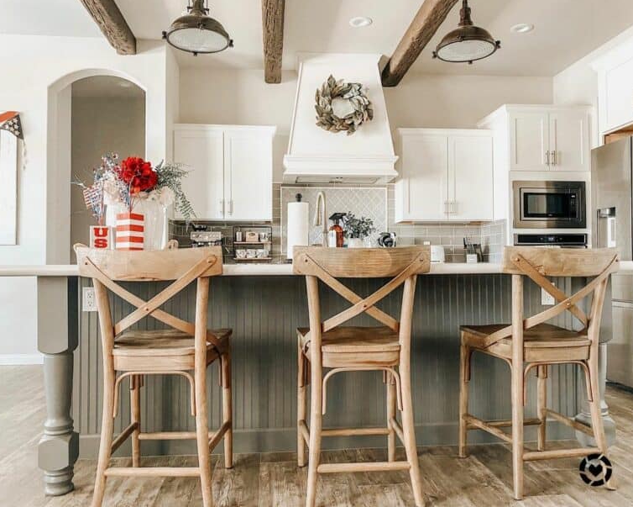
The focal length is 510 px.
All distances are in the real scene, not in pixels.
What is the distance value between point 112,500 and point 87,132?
5.16 metres

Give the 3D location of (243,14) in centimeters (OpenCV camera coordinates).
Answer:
(-55, -180, 382)

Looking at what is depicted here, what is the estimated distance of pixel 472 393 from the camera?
2569 millimetres

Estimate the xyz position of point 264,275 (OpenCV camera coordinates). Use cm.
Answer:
(-24, 10, 227)

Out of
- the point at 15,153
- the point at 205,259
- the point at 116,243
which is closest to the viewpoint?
the point at 205,259

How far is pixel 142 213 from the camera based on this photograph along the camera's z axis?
2.24 metres

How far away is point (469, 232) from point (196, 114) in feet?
9.48

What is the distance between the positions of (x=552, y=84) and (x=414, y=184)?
191 centimetres

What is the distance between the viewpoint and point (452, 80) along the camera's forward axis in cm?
509

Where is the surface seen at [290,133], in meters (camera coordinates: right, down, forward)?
(-0.25, -1.15, 4.86)

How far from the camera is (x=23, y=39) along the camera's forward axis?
4.26m

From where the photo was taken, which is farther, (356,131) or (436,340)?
(356,131)

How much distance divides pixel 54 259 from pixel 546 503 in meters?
4.17

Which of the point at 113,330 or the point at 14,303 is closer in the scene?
the point at 113,330

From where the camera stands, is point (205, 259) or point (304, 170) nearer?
point (205, 259)

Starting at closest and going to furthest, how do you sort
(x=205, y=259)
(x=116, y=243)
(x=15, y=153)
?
(x=205, y=259) → (x=116, y=243) → (x=15, y=153)

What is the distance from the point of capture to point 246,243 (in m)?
4.74

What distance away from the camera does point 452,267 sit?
2.13 metres

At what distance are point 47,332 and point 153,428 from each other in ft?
2.29

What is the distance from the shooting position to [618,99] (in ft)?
12.7

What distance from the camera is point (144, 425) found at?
95.3 inches

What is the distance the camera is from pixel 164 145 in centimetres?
426

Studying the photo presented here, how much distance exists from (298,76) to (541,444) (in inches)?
138
